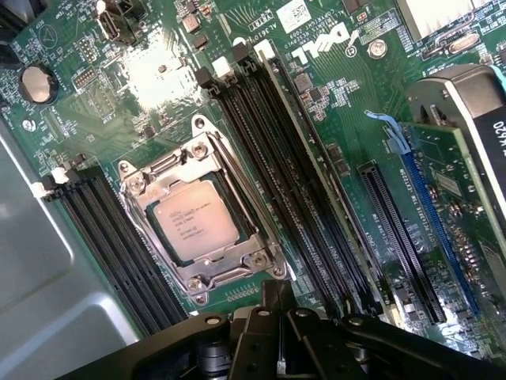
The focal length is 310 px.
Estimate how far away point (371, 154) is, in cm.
15.4
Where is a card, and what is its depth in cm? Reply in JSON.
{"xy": [466, 119], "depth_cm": 8.0}
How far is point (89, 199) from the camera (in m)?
0.195
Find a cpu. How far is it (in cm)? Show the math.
Position in the image: (192, 219)
Edges: (178, 186), (210, 251)
Size in pixels = √((210 - 178)² + (251 - 186)²) = 72 px
Actual size ≈ 4.1 cm
Distance from the camera = focal length × actual size / size in pixels = 310 × 4.1 / 72 = 17.7 cm
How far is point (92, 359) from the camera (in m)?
0.193
